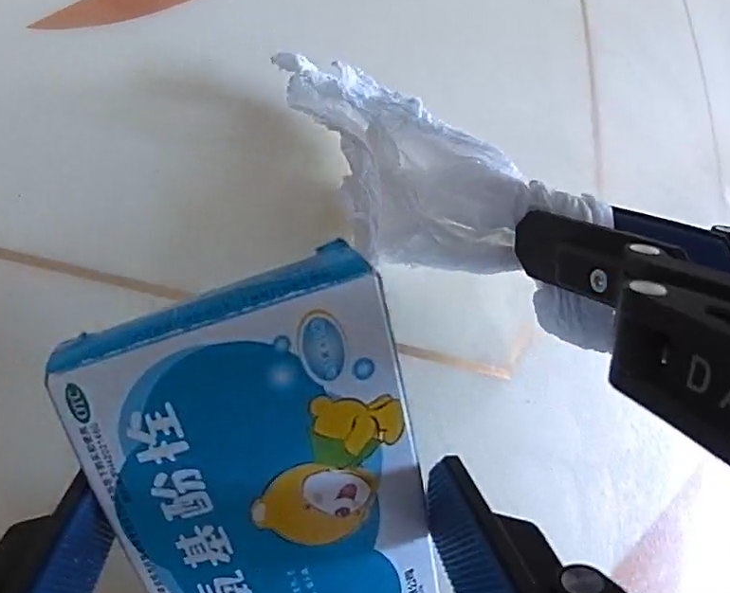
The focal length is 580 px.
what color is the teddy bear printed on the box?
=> the teddy bear is yellow.
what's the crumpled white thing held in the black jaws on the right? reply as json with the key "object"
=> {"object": "crumpled tissue"}
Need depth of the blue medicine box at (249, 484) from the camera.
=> Maybe 101 mm.
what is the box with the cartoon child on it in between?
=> it's between the two gripper fingers at the bottom of the photo.
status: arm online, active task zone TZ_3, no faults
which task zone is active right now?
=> task zone TZ_3
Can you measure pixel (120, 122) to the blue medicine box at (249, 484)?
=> That's roughly 126 mm.
